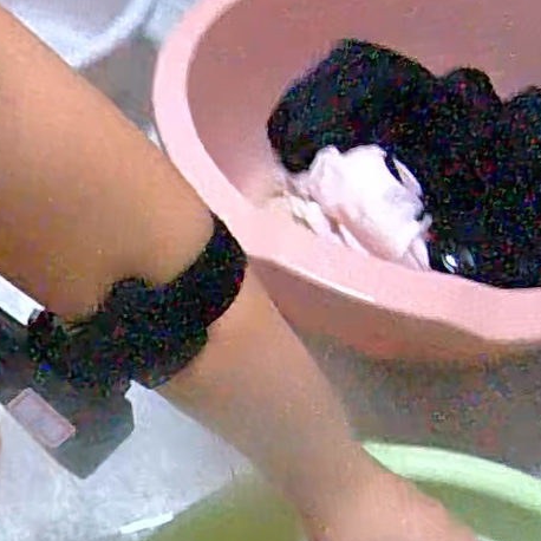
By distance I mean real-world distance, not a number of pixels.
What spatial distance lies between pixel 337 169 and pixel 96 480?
293 mm

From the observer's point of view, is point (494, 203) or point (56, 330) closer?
point (56, 330)

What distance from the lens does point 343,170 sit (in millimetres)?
569

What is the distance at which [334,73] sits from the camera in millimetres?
698

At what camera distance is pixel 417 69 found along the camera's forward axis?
2.215 ft

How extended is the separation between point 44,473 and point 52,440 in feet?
0.88

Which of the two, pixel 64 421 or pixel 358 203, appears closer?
pixel 64 421

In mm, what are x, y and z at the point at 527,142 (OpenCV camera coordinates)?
(235, -117, 641)

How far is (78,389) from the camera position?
0.26m

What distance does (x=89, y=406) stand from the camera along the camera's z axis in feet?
0.85

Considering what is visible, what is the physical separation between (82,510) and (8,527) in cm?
4.6

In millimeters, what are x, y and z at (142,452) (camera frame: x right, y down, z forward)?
(-90, 129, 517)

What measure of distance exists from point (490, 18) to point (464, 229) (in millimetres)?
207

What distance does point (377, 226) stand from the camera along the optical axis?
51.7cm

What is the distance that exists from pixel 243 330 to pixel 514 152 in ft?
1.57

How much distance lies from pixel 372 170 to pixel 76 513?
319 mm

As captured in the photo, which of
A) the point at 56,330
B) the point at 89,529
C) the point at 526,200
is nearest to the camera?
the point at 56,330

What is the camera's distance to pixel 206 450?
51.8cm

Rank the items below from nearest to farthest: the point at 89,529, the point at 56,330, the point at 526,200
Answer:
1. the point at 56,330
2. the point at 89,529
3. the point at 526,200

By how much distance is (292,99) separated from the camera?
0.70m

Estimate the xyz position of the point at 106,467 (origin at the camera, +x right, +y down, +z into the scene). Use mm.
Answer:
(-114, 137, 511)

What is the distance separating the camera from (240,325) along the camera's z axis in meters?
0.25
